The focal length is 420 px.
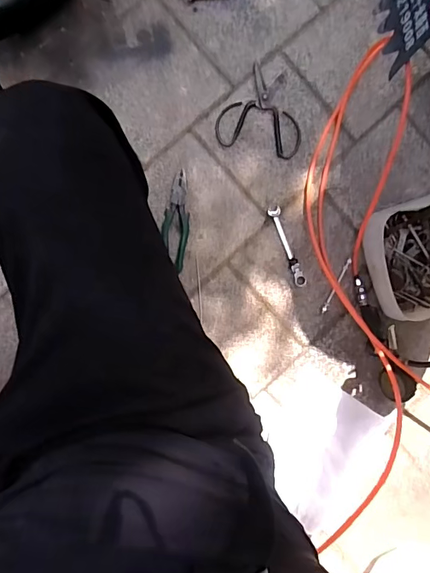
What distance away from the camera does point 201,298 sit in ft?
2.81

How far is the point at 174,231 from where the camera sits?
844mm

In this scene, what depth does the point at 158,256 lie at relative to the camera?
417 millimetres

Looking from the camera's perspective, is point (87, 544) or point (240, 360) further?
point (240, 360)

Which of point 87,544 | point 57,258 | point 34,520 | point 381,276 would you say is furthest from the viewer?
point 381,276

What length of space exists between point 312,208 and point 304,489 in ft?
1.87

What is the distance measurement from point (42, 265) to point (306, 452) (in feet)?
2.28

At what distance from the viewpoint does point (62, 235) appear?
0.35 m

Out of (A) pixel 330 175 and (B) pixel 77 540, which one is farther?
(A) pixel 330 175

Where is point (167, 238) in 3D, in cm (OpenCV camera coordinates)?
(-9.6, -9.8, 84.3)

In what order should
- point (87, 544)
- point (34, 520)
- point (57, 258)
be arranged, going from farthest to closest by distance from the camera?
1. point (57, 258)
2. point (34, 520)
3. point (87, 544)

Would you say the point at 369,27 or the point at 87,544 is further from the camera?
the point at 369,27

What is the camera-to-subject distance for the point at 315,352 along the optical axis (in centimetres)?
88.3

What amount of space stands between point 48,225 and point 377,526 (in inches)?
36.73

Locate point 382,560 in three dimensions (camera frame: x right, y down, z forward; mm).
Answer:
(360, 590, 894)

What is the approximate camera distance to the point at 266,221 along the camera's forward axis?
0.87m

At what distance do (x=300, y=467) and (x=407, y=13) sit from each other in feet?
2.78

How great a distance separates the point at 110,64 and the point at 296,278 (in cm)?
57.3

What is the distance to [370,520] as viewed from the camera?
0.90 m

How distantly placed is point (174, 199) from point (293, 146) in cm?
27.5

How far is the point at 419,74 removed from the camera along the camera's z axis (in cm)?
88.9

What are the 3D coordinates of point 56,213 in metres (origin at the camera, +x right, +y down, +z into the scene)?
(-0.133, -0.061, 0.347)

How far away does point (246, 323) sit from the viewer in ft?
2.86
